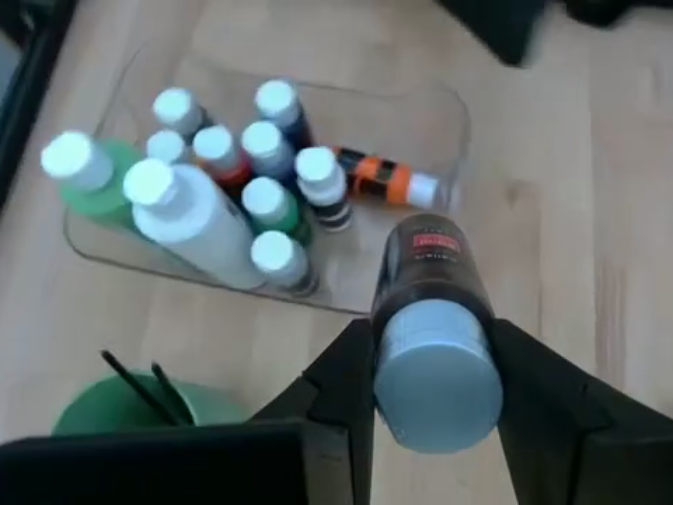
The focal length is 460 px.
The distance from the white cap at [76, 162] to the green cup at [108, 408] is 5.5 inches.
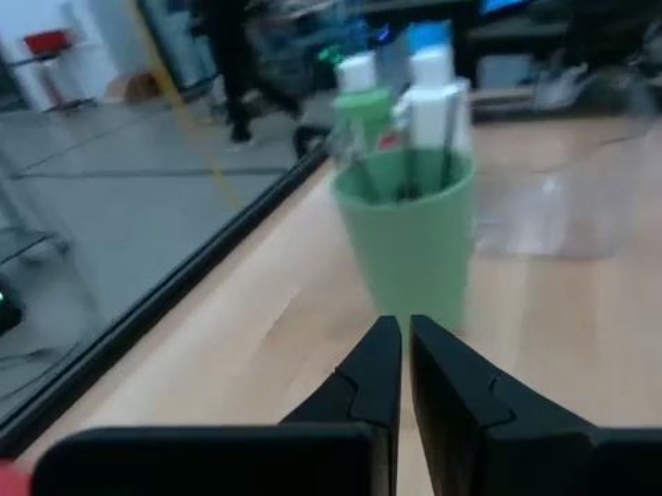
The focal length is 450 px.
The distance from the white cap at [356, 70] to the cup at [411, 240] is 7.2 inches.
